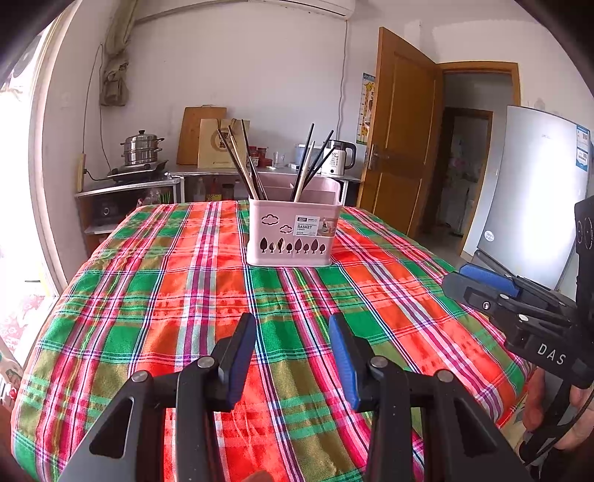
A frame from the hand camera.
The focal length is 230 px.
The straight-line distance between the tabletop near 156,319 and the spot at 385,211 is 171cm.
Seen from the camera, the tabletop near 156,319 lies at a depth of 23cm.
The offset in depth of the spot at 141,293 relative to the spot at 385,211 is -137cm.
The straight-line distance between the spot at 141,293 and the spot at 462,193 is 435cm.
